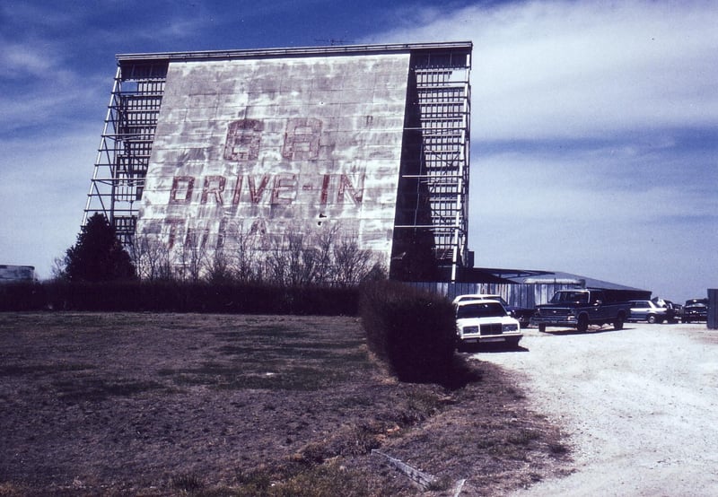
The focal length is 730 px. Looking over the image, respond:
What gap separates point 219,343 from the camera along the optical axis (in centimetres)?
2397

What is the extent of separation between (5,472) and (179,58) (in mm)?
63212

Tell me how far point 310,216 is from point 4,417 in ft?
147

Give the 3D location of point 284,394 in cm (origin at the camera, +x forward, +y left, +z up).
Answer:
(1299, 134, -261)

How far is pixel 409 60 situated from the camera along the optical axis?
60156 mm

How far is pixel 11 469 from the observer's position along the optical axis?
8.00 m

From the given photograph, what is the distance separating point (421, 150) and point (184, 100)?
20873 millimetres

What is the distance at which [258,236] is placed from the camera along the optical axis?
182 feet

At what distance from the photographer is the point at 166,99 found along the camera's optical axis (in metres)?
63.1

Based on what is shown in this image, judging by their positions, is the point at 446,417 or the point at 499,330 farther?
the point at 499,330

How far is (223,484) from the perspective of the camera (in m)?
7.50

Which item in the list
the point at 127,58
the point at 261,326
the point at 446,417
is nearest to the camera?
the point at 446,417

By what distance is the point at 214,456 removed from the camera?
28.1ft

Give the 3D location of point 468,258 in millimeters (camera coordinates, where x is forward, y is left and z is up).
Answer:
(61188, -9190, -870)

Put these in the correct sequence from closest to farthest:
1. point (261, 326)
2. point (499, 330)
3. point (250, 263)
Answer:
point (499, 330) < point (261, 326) < point (250, 263)

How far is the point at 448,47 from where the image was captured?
2418 inches

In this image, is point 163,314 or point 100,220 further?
point 100,220

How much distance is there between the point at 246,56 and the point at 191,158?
460 inches

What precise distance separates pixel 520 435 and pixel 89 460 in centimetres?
544

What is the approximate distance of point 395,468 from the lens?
813 centimetres

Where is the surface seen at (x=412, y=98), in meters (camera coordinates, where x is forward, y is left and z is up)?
(61.03, -4.49, 12.64)

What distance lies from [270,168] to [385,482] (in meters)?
51.0

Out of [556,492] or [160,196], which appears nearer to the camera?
[556,492]
